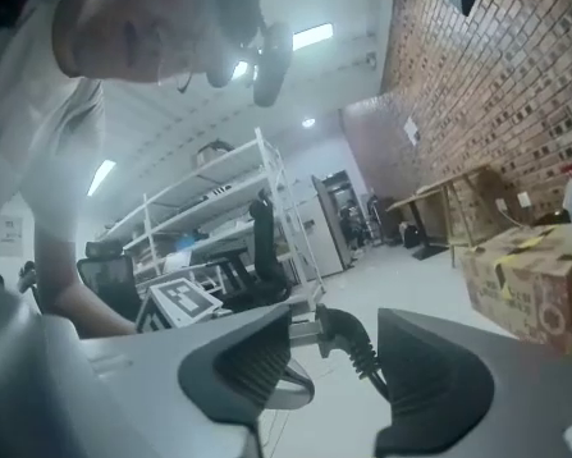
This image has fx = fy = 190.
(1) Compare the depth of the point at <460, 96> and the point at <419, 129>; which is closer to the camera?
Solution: The point at <460, 96>.
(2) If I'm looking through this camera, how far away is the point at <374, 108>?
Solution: Around 272 cm.
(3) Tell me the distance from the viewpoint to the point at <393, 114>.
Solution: Around 213 cm.
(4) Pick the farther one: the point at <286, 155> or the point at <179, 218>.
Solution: The point at <286, 155>.
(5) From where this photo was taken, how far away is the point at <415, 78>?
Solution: Around 128 cm.
